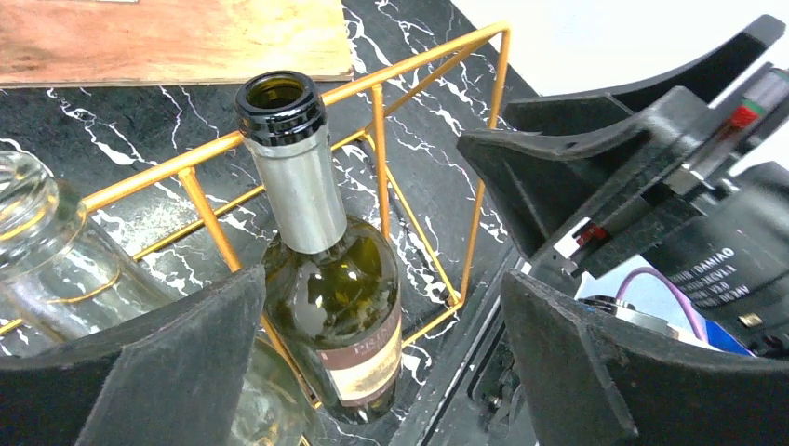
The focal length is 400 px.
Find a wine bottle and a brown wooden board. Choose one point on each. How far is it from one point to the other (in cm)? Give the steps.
Wine bottle: at (332, 299), depth: about 18.7 cm
Brown wooden board: at (149, 42), depth: about 30.8 cm
Gap in the image plane: about 23.8 cm
Depth gap = 30.8 - 18.7 = 12.1 cm
Straight-line distance = sqrt(gap in the image plane^2 + depth gap^2) = sqrt(23.8^2 + 12.1^2) = 26.7 cm
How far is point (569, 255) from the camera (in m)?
0.177
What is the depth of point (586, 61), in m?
0.458
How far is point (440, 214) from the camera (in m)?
0.423
